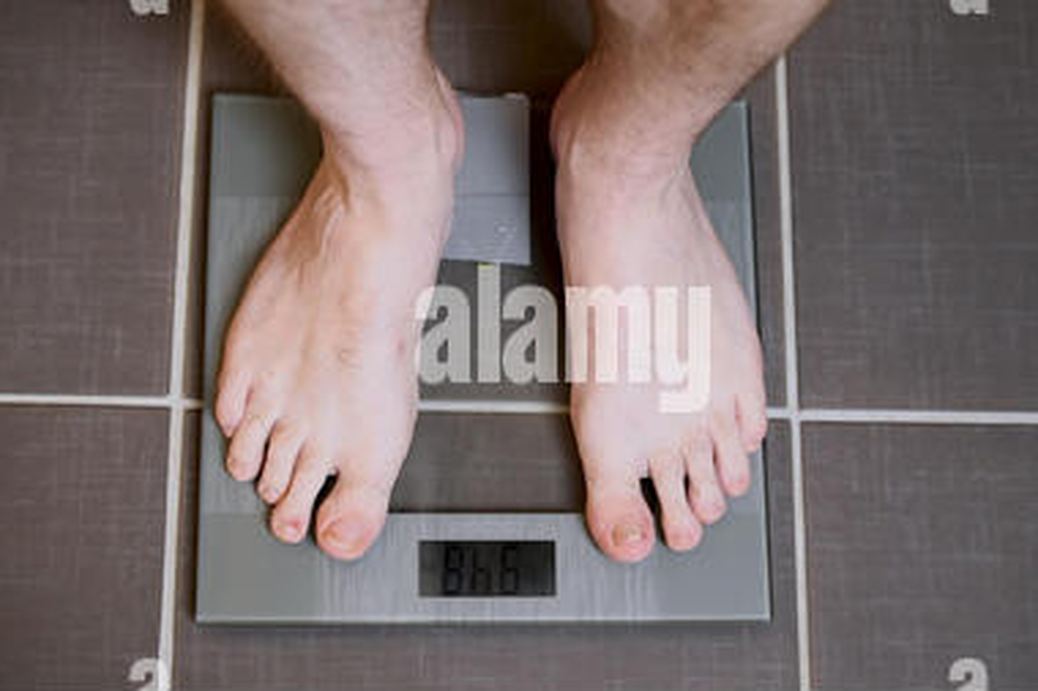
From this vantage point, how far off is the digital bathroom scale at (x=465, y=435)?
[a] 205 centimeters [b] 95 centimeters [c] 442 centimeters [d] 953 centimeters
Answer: b
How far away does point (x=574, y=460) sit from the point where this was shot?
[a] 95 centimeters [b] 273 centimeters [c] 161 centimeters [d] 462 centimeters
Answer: a
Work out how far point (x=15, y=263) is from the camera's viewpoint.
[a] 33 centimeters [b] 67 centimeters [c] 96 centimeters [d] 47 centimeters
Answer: c
